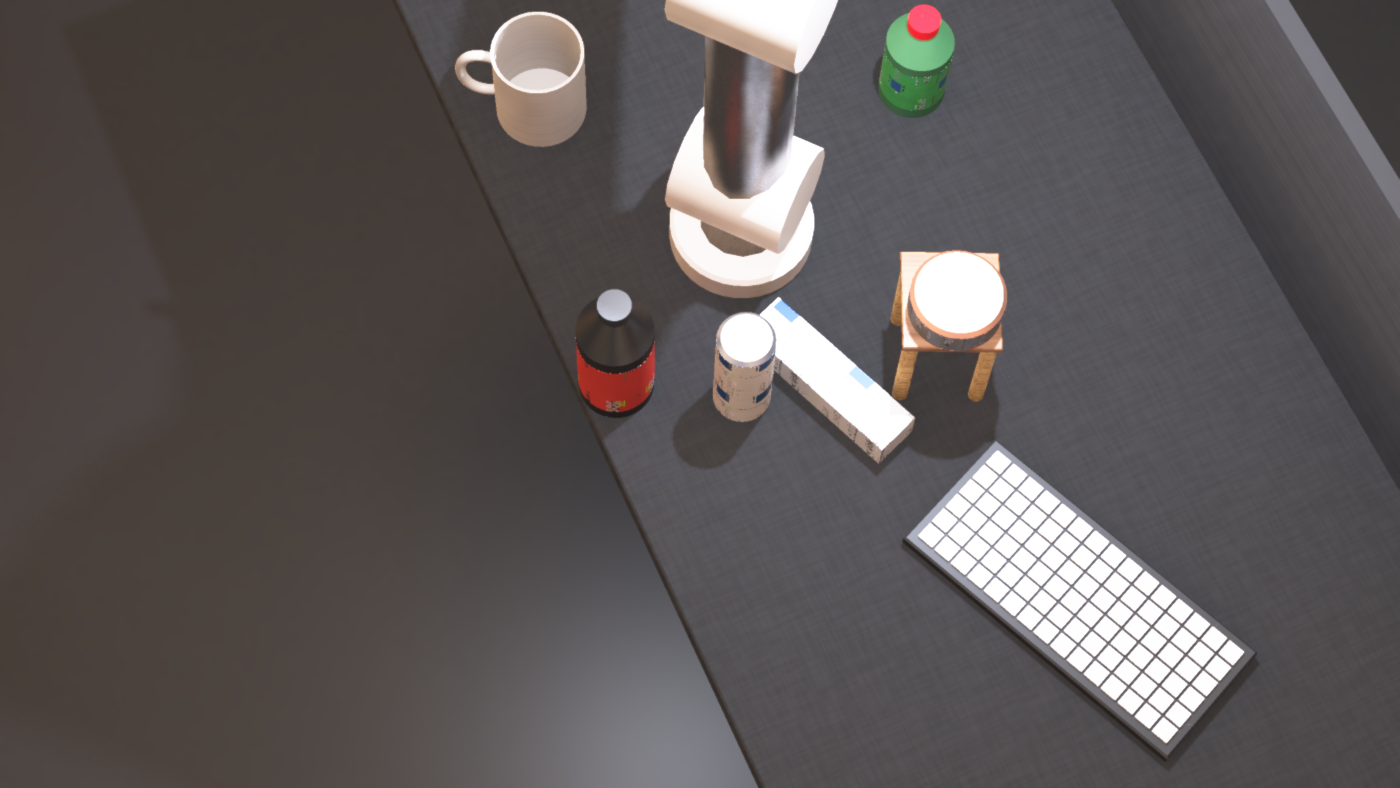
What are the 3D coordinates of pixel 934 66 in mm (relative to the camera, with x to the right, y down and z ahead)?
(219, -306, 2397)

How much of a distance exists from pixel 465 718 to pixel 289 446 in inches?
15.75

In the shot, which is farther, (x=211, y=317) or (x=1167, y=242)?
(x=211, y=317)

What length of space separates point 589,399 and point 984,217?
0.422 m

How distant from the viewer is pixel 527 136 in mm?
2444

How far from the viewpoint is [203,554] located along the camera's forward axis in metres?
3.007

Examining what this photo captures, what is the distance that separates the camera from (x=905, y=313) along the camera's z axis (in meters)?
2.263

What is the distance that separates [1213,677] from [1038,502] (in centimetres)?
21.8

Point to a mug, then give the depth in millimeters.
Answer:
(534,78), 2484 millimeters

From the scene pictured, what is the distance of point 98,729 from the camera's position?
2.924m

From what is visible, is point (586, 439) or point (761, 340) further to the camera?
point (586, 439)

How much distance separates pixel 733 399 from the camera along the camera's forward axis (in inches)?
90.70

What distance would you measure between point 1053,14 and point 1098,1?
0.157ft

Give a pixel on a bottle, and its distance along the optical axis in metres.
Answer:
(615,354), 2.236 metres

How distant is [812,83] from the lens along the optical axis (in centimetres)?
249.3

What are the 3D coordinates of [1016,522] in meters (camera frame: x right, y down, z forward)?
(0.284, 0.115, 2.306)

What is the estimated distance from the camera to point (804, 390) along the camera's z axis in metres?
2.350

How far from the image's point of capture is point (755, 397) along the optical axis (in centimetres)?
230.1

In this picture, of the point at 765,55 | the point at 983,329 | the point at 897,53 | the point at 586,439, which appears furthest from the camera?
the point at 586,439
